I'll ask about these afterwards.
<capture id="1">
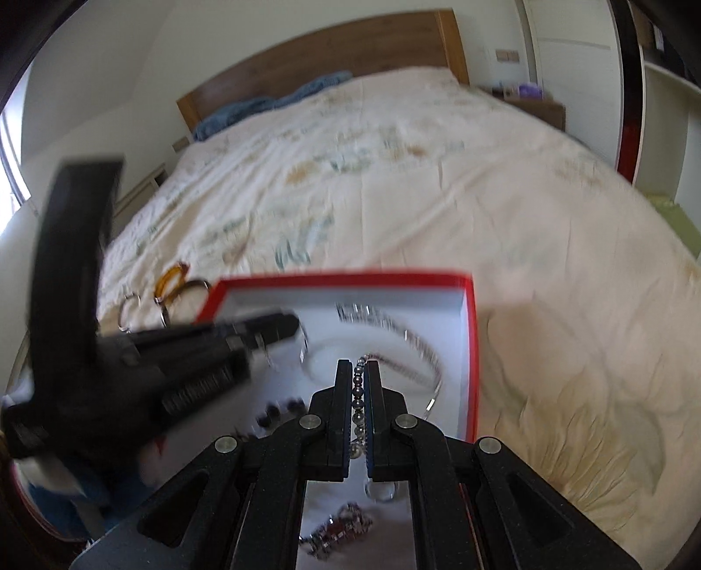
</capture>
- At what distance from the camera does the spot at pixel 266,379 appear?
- 18.5 cm.
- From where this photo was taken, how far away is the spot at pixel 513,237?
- 19.5 cm.
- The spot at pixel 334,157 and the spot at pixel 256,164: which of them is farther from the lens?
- The spot at pixel 256,164.
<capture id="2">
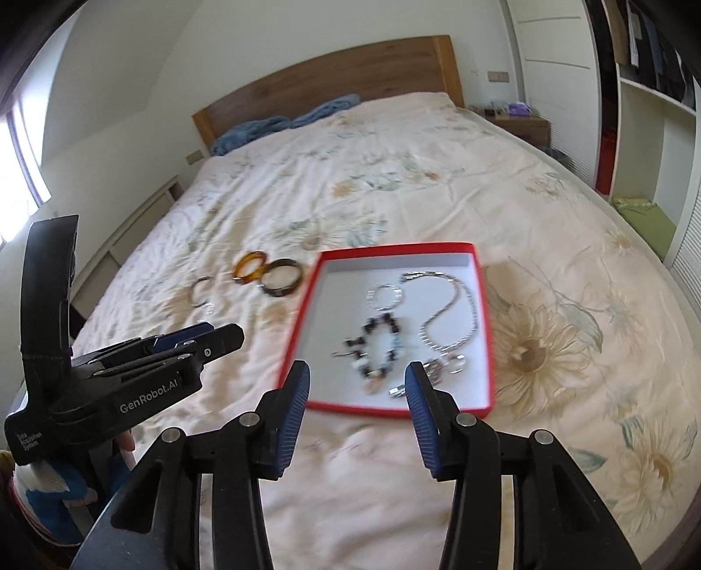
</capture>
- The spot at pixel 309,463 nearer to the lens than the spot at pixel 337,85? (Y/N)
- Y.
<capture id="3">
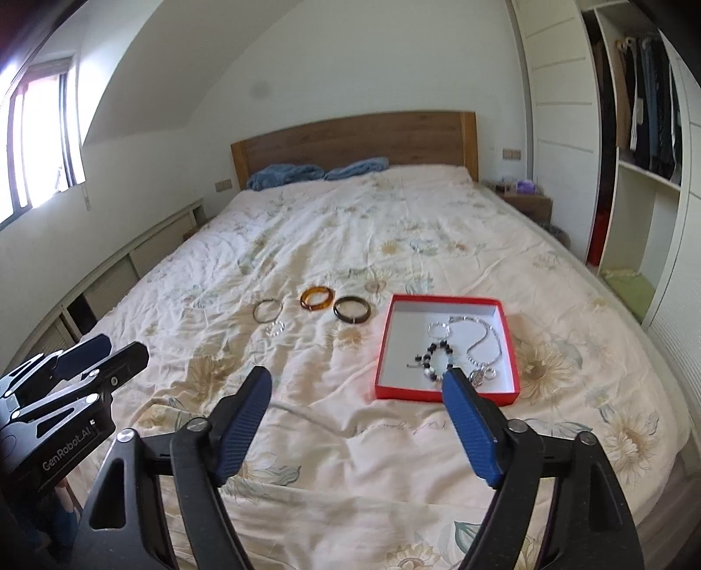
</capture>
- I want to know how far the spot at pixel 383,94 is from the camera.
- 151.3 cm.
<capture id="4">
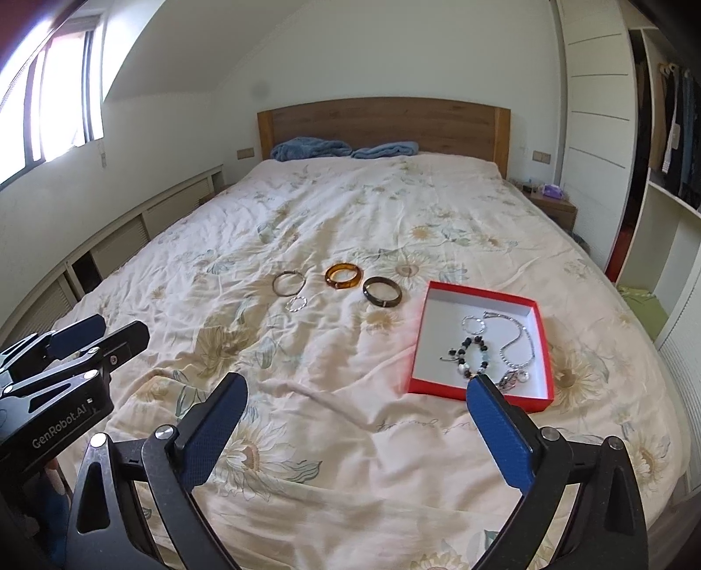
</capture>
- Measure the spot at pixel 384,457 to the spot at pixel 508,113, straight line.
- 208.1 cm.
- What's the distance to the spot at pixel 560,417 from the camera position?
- 26.6 cm.
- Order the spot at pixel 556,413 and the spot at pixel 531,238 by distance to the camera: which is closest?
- The spot at pixel 556,413.
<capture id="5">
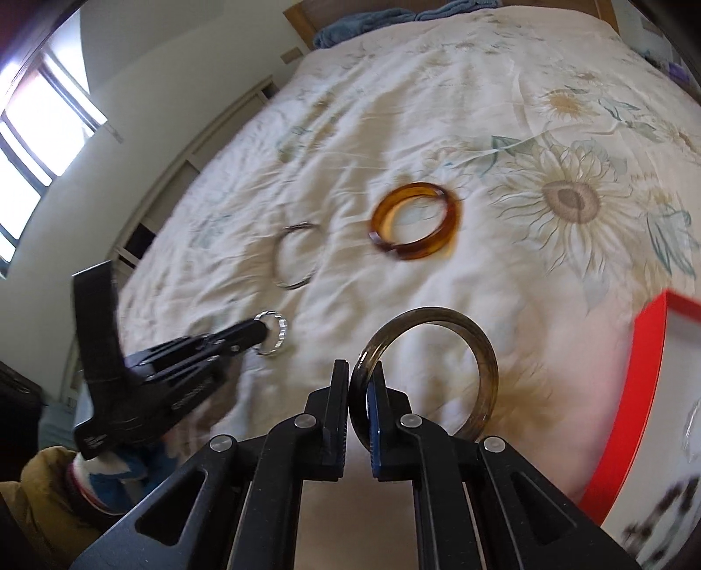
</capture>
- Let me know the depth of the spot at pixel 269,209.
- 28.8 cm.
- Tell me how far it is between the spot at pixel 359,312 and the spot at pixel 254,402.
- 11.5 cm.
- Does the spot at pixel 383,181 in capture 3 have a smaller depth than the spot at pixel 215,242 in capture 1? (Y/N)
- N.
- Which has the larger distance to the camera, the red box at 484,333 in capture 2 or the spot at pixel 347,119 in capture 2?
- The spot at pixel 347,119 in capture 2.
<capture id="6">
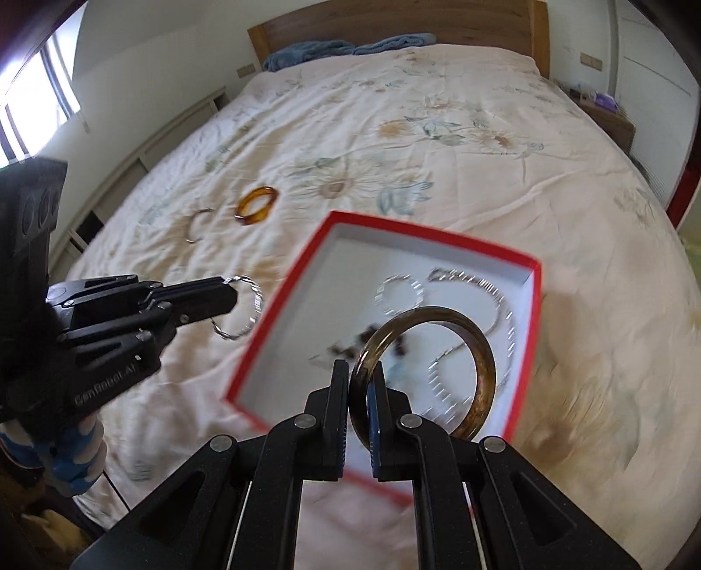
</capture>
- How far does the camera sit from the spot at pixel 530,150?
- 32.3 cm.
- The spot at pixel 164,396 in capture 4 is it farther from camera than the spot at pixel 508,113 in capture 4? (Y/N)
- N.
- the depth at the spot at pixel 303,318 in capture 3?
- 55.3 cm.
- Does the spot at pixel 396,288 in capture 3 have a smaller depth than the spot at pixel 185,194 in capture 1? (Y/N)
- Y.
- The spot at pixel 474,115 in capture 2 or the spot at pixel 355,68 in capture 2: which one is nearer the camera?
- The spot at pixel 474,115 in capture 2.
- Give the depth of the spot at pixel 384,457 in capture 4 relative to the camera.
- 26.7 cm.
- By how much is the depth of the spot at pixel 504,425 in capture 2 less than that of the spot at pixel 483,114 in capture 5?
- 4.1 cm.
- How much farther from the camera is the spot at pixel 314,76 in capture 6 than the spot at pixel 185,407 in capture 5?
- 78.1 cm.
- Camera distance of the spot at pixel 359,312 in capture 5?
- 19.7 cm.
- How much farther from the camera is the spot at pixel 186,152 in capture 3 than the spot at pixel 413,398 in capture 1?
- 155.9 cm.
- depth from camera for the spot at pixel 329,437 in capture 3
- 32.9 cm.
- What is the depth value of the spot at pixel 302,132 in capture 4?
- 168.1 cm.
